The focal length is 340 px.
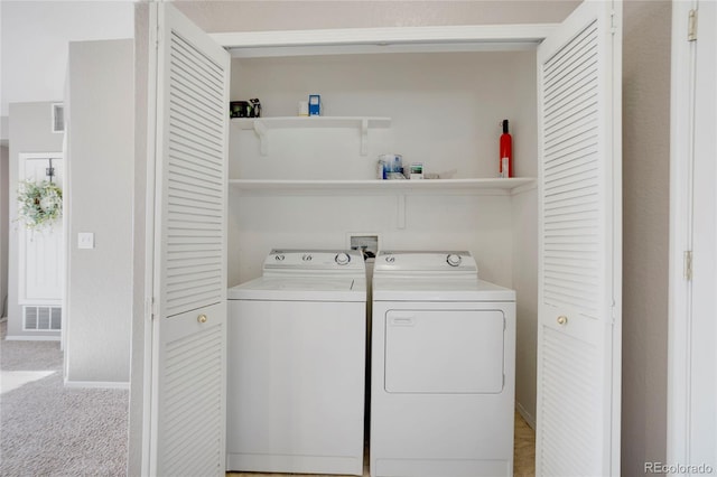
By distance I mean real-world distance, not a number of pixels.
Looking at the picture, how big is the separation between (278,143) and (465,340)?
1.79 meters

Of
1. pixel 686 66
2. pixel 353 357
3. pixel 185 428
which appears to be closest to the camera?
pixel 686 66

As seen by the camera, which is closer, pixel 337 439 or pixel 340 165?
pixel 337 439

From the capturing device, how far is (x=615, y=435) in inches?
45.1

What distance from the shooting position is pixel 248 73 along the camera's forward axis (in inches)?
97.9

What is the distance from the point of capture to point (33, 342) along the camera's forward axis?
3.91 metres

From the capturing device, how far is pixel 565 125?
136cm

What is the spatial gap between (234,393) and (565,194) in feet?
5.77

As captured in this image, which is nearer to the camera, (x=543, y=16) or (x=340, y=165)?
(x=543, y=16)

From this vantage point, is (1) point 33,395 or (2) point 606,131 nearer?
(2) point 606,131

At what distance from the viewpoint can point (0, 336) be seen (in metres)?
4.05

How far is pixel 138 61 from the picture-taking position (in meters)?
1.48

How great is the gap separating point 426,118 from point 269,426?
2.13 meters

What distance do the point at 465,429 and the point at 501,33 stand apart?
184 cm

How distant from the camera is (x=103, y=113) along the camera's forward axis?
2727 millimetres

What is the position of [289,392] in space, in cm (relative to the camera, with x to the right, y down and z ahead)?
(-34, 77, 171)

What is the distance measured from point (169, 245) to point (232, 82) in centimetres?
160

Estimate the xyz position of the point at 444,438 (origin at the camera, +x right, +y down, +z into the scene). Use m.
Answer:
(0.41, 0.97, 1.67)

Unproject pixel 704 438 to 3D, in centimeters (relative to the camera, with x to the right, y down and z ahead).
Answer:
(108, 63, 108)

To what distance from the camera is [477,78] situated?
2.41 meters

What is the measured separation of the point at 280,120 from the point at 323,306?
1270mm

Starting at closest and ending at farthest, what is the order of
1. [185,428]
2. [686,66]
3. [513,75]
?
[686,66]
[185,428]
[513,75]

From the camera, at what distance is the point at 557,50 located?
139 cm
